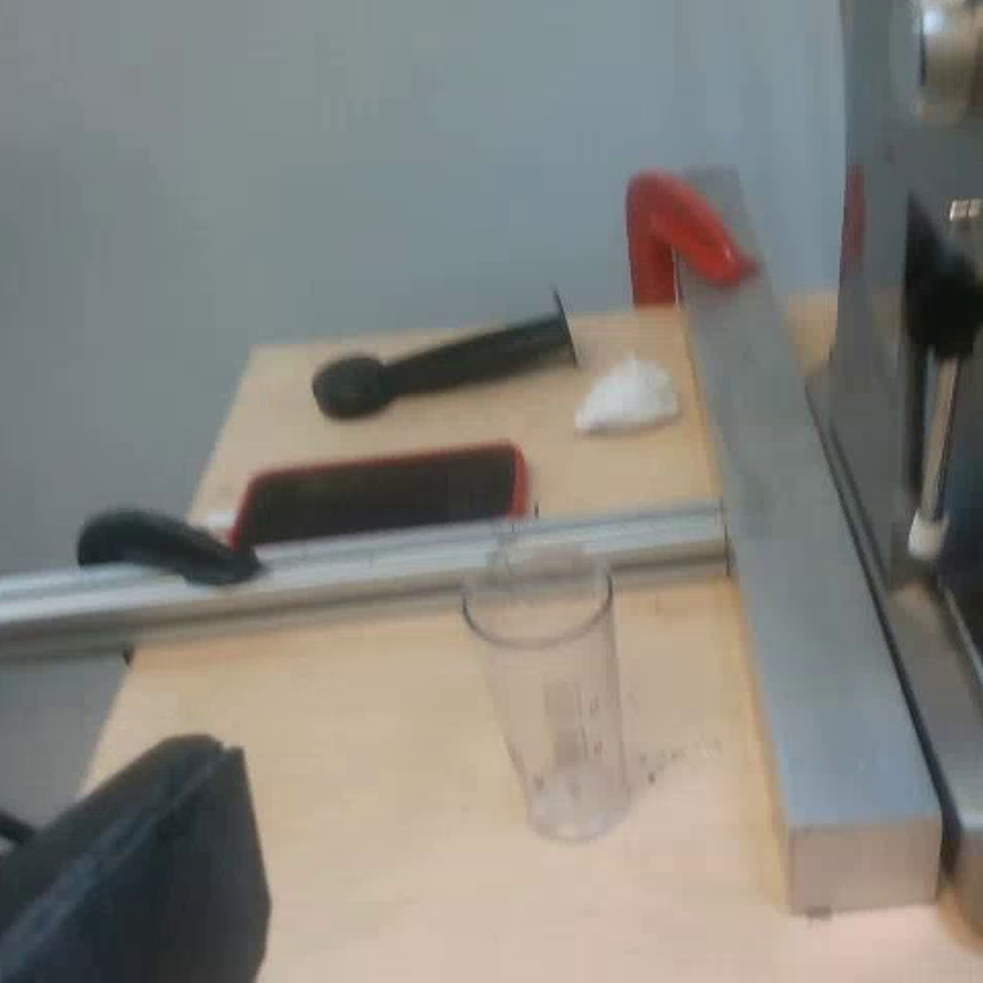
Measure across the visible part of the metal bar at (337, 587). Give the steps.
True span ≈ 3.4 cm
Opposite edges: (332, 541), (341, 613)
Span in the image = sqrt((341 - 332)^2 + (613 - 541)^2) = 73 px
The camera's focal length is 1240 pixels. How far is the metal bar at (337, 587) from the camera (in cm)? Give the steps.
Distance = focal length * true span / span in the image = 1240 * 3.4 / 73 = 57.8 cm
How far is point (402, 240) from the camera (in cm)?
104.9
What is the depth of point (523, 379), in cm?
73.6
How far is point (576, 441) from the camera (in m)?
0.68
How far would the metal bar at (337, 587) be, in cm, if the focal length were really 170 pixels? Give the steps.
Distance = focal length * true span / span in the image = 170 * 3.4 / 73 = 7.9 cm
